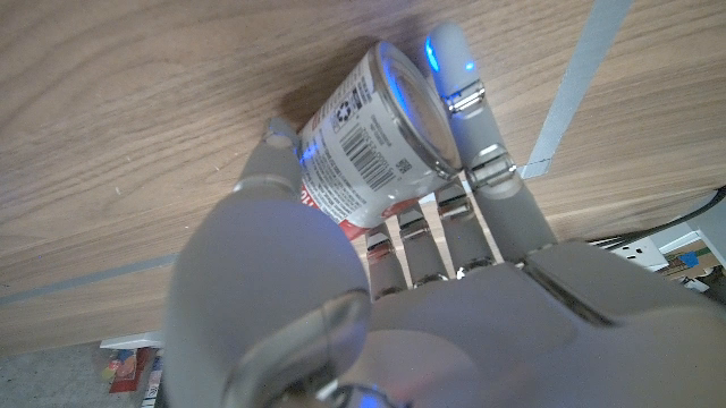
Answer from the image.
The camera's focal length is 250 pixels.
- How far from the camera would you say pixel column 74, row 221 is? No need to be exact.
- Approximately 216 mm.
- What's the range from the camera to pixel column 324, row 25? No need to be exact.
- Approximately 114 mm.
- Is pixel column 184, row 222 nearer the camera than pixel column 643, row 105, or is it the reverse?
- Pixel column 643, row 105.
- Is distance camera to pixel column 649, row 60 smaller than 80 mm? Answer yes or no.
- No.
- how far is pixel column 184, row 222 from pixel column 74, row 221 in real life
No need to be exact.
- Approximately 85 mm.
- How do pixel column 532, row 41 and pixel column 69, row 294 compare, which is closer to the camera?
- Pixel column 532, row 41.
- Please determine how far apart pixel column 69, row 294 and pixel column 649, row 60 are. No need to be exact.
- Approximately 628 mm.
